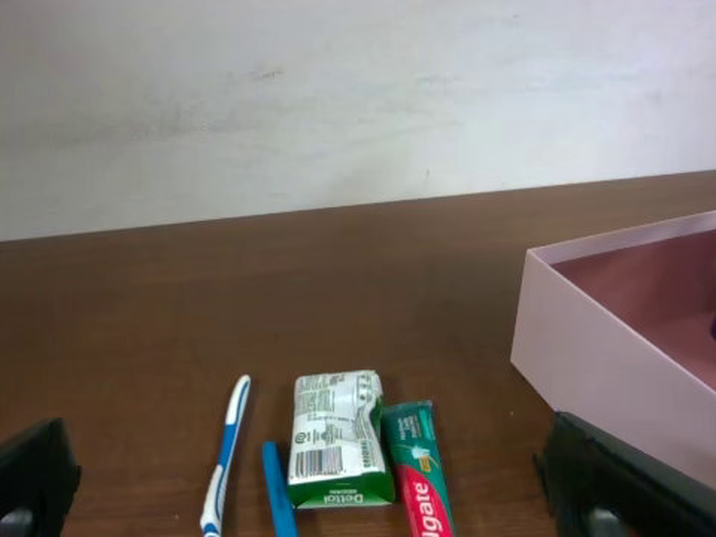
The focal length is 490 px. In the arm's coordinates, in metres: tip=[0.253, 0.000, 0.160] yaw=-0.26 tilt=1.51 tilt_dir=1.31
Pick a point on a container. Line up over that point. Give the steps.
Container: at (549, 313)
Going straight down, the gripper lands: below the image
Gap right in the image ~ 0.135 m
Gap up in the image ~ 0.174 m
Image right, in the arm's axes = (cos(yaw), sin(yaw)) = (cos(-0.26), sin(-0.26)) = (0.966, -0.257)
Image up, in the arm's axes = (-sin(yaw), cos(yaw)) = (0.257, 0.966)
Move = gap right * image right + gap up * image up = 0.135 * (0.966, -0.257) + 0.174 * (0.257, 0.966) = (0.175, 0.133) m
New position = tip + move = (0.253, 0.000) + (0.175, 0.133) = (0.428, 0.133) m
Length of the move = sqrt(0.175**2 + 0.133**2) = 0.220 m
Lined up before the move (within 0.02 m)? 0.220 >= 0.02, so no
